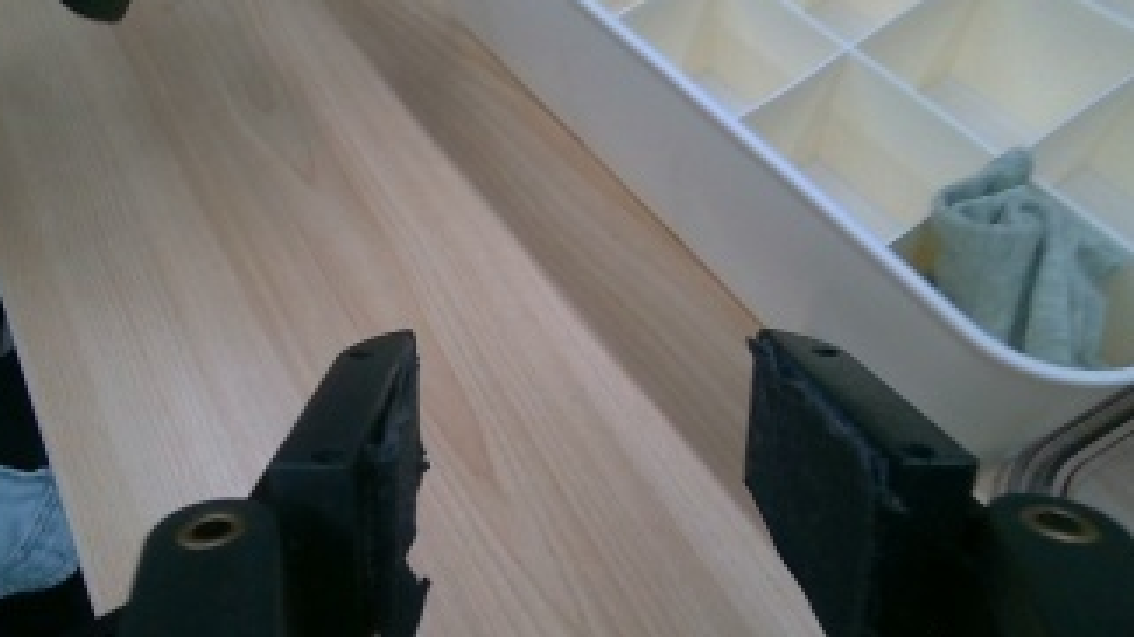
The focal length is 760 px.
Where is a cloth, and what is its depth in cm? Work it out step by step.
Location: (1023, 264)
Opposite edges: (953, 186), (1097, 348)
Apparent size = √((1097 − 953)² + (348 − 186)²) = 217 px
True size ≈ 5.1 cm
Distance = focal length × true size ÷ apparent size = 760 × 5.1 ÷ 217 = 17.9 cm
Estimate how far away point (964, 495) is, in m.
0.07
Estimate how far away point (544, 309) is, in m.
0.26
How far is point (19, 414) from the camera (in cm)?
39.0
